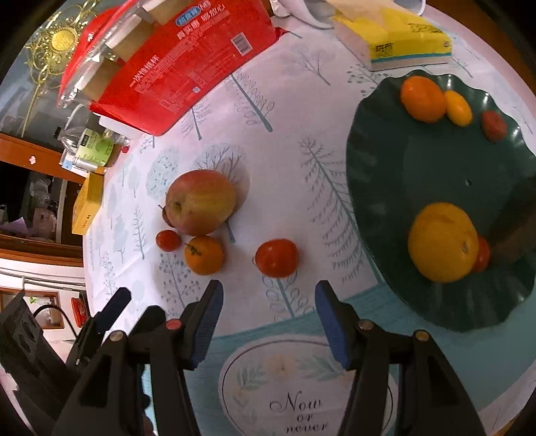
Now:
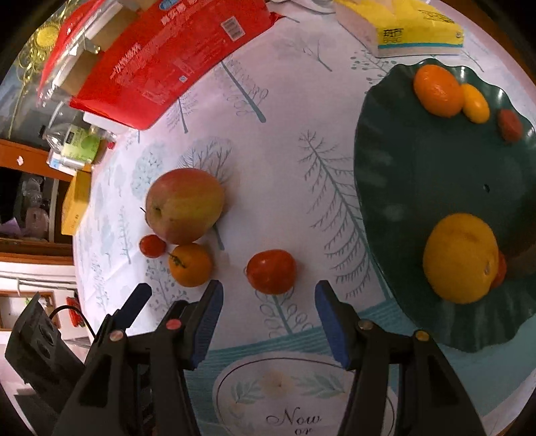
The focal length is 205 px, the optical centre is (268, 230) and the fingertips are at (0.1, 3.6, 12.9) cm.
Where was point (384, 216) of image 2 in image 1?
[373, 210]
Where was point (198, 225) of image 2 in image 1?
[212, 219]
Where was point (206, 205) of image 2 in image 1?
[220, 202]
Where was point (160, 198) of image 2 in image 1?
[180, 194]
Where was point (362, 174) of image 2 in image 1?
[354, 174]
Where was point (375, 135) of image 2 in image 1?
[367, 141]
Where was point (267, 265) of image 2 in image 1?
[273, 251]
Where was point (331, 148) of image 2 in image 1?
[328, 153]
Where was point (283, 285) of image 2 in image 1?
[287, 269]
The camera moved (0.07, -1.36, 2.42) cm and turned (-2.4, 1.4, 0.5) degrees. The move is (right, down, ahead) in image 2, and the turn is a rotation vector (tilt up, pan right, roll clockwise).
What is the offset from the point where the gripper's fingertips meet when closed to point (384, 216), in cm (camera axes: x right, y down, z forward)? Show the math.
In image 1: (373, 210)
Lens distortion: too large to triangulate
Depth: about 11.2 cm
Right of the camera: about 7.1 cm
Down from the camera: about -0.9 cm
Offset = (right, down, depth) - fingertips = (7.1, -0.9, 11.2) - (0.1, 3.6, 12.9) = (7.0, -4.5, -1.7) cm
Between the fingers? no
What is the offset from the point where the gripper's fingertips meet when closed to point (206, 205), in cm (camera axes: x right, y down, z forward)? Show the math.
In image 1: (220, 202)
Lens distortion: small
Without the rotation = (220, 202) rotated by (2.4, -1.4, -0.5) degrees = (214, 193)
Disparity in y = 193 - 205 = -12 px
Pixels from centre = 193 - 230 = -37 px
Depth = (focal length * move down - pixels from centre * move ahead) / disparity = (205 * (-1.36) - (-37) * 2.42) / (-12) = (-278.8 - (-89.54)) / (-12) = -189.26 / (-12) = 15.8 cm
Right of the camera: about -5.0 cm
Down from the camera: about -2.0 cm
Offset = (right, down, depth) - fingertips = (-5.0, -2.0, 15.8) - (0.1, 3.6, 12.9) = (-5.1, -5.6, 2.9) cm
Between the fingers? no
